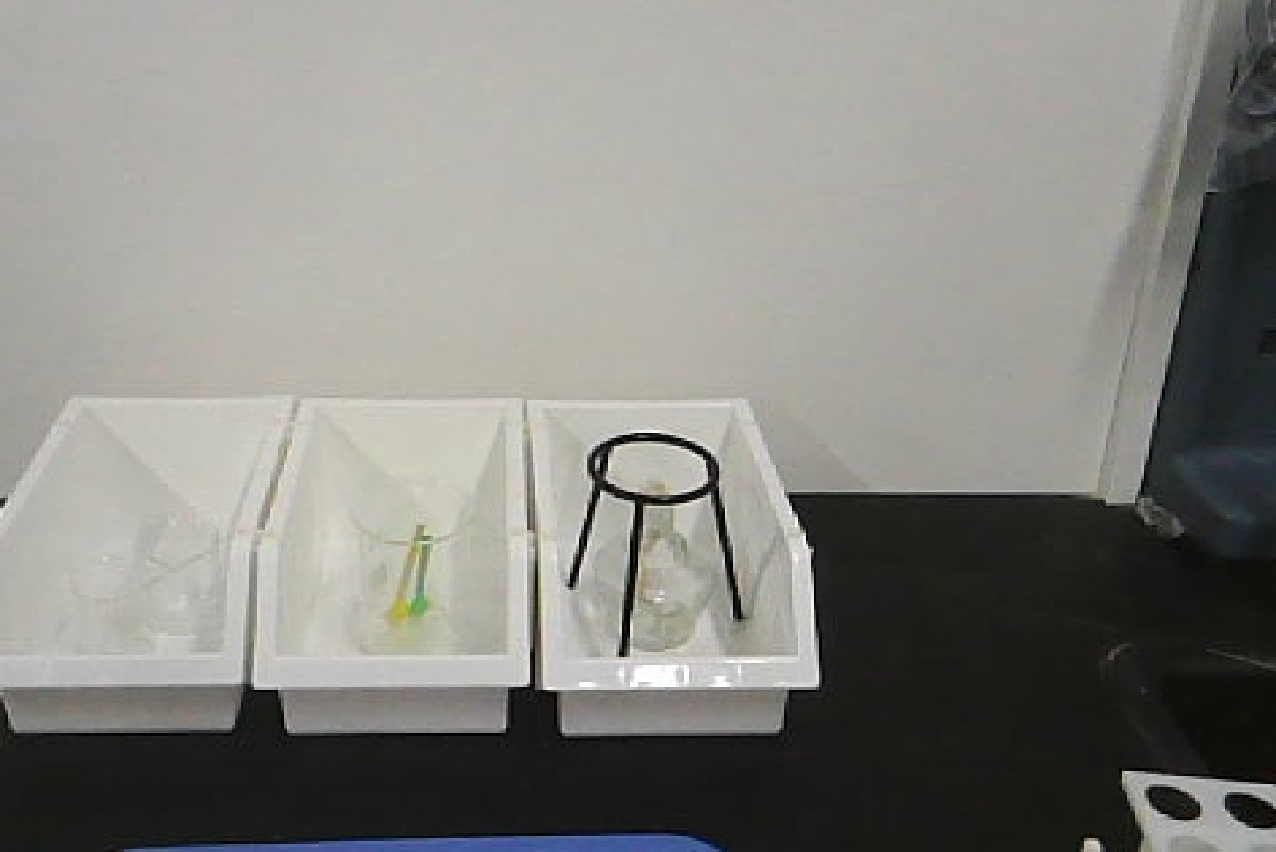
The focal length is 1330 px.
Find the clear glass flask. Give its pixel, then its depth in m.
(666, 563), 0.851 m
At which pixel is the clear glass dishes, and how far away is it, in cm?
(155, 596), 86.3 cm
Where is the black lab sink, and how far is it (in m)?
(1152, 715), 0.800 m
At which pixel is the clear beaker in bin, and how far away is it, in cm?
(406, 593), 86.1 cm
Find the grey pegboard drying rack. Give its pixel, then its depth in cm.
(1266, 444), 97.7 cm
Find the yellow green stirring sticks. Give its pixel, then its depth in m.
(412, 599), 0.856 m
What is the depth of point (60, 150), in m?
0.914
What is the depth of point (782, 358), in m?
0.974
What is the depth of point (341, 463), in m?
0.934
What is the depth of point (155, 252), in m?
0.941
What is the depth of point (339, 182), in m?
0.923
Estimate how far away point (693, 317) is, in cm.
96.5
